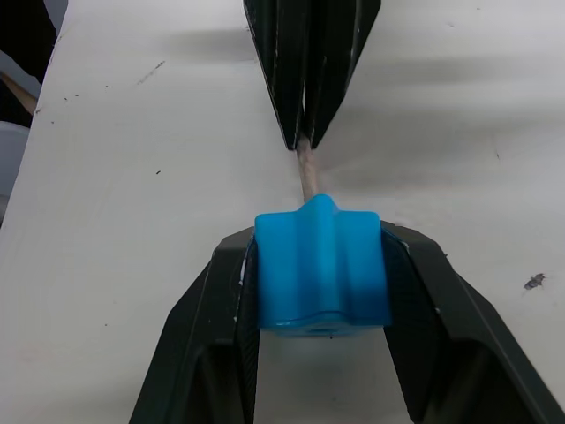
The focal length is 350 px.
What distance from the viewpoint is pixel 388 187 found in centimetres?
11.3

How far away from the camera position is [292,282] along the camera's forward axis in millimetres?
78

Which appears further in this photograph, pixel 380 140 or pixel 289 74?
pixel 380 140

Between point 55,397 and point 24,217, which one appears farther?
point 24,217

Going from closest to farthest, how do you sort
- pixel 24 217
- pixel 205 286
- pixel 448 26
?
pixel 205 286 → pixel 24 217 → pixel 448 26

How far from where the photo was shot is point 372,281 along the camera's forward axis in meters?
0.078

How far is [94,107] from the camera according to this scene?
0.132 m

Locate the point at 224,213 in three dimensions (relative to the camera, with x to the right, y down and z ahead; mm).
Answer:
(-18, 1, 110)

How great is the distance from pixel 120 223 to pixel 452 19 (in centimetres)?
15.8

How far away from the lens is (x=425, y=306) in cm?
6.2

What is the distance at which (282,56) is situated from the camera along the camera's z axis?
0.280 ft

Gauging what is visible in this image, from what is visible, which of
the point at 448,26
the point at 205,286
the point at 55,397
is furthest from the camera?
the point at 448,26

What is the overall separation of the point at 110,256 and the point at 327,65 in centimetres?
8.4

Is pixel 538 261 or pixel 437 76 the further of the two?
pixel 437 76

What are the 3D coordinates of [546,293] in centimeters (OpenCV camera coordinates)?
(7.6, 2.4, 9.7)

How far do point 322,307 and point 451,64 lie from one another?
118mm

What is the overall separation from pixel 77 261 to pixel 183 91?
7.3 cm

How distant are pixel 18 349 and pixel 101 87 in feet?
0.318

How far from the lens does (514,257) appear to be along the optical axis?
10.2 cm

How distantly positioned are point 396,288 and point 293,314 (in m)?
0.023

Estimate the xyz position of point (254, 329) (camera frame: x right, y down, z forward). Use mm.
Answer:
(-6, 25, 73)

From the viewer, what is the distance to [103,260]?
0.344 feet

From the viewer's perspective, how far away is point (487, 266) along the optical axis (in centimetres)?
10.1
